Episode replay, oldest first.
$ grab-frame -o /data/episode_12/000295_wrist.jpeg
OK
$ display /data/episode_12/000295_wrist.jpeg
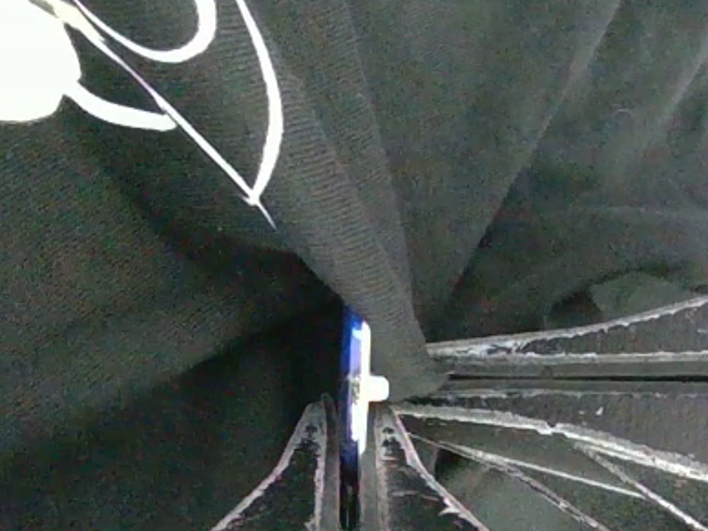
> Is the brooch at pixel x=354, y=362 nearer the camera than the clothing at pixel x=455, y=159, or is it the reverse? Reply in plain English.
It looks like the brooch is nearer.
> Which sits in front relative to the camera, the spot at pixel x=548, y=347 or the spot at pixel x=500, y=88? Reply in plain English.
It looks like the spot at pixel x=548, y=347 is nearer.
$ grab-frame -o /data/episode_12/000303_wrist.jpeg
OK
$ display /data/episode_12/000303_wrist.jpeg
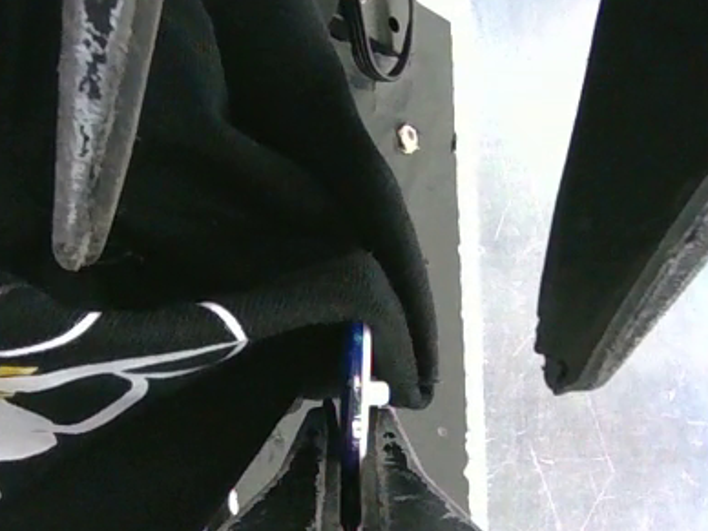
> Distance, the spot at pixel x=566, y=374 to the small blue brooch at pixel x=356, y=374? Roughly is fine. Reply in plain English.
Around 30 mm.
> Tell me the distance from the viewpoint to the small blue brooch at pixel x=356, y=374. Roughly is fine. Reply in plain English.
Somewhere near 116 mm.
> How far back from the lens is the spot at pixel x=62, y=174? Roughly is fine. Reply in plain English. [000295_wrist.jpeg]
The camera is 118 mm from the spot at pixel x=62, y=174.
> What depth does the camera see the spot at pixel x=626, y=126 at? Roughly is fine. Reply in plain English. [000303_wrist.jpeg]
That's 108 mm.
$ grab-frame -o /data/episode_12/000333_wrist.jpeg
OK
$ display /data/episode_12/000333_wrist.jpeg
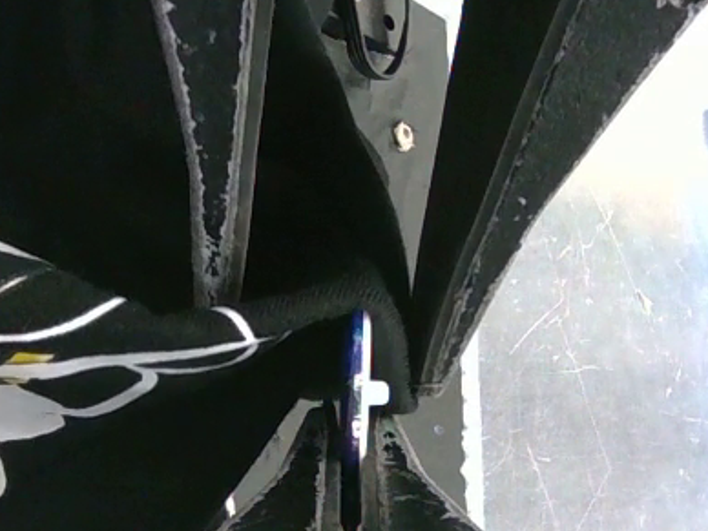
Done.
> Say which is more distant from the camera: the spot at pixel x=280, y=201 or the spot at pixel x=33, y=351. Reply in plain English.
The spot at pixel x=280, y=201.
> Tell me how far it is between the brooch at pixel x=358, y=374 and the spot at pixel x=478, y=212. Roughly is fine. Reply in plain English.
I'd say 30 mm.
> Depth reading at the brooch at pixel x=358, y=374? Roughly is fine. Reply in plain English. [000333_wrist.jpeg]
118 mm, roughly.
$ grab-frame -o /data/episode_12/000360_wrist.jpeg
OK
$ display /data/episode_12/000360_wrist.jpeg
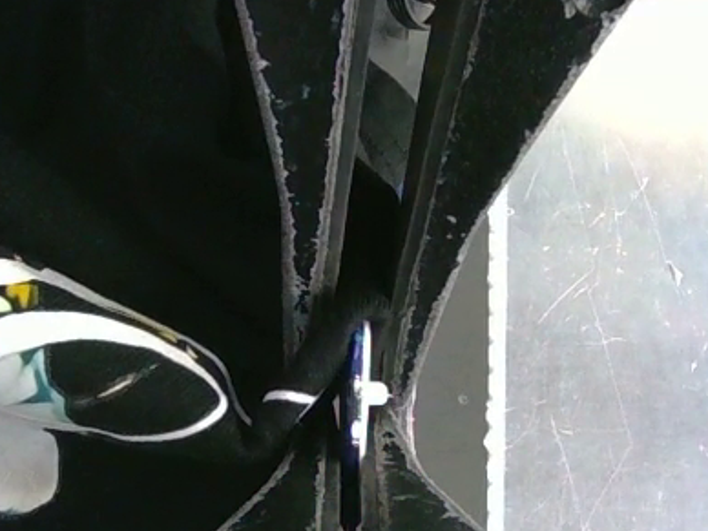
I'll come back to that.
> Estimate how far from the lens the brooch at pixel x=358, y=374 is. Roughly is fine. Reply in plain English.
119 mm or so.
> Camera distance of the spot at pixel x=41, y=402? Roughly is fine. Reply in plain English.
It's roughly 102 mm from the lens.
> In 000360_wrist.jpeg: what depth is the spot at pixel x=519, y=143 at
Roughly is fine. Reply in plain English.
100 mm or so.
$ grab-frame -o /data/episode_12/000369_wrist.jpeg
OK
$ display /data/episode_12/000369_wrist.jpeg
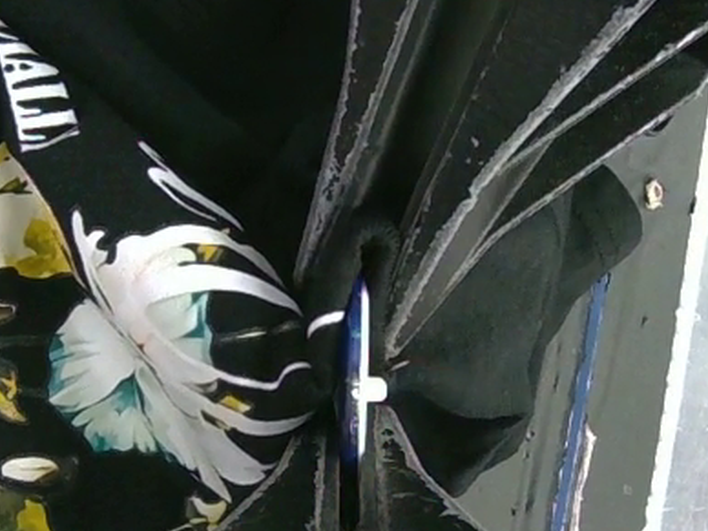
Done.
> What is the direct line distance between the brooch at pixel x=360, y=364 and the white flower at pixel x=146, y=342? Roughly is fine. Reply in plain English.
Close to 38 mm.
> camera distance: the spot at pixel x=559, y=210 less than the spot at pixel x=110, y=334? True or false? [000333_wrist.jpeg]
False.
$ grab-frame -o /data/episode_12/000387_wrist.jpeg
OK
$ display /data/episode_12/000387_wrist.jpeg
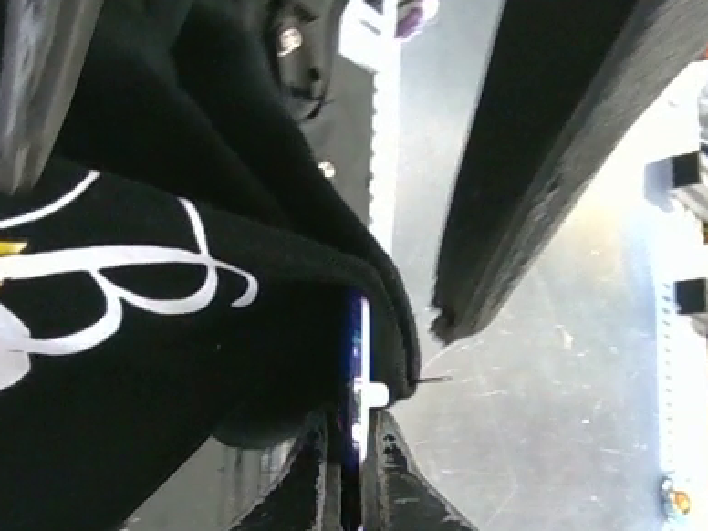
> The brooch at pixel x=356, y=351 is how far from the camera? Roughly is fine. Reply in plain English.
Estimated at 122 mm.
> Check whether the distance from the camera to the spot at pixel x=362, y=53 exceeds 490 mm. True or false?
False.
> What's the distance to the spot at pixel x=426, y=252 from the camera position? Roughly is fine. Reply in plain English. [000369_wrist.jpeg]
It's roughly 122 mm from the lens.
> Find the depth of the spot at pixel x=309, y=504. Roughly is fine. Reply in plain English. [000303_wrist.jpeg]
Roughly 94 mm from the viewpoint.
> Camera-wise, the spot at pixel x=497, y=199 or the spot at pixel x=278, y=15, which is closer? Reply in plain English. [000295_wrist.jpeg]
The spot at pixel x=278, y=15, it seems.
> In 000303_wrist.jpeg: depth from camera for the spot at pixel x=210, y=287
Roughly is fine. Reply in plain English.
About 139 mm from the camera.
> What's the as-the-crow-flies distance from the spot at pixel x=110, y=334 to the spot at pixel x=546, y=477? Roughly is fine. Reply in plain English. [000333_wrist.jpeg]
It's about 282 mm.
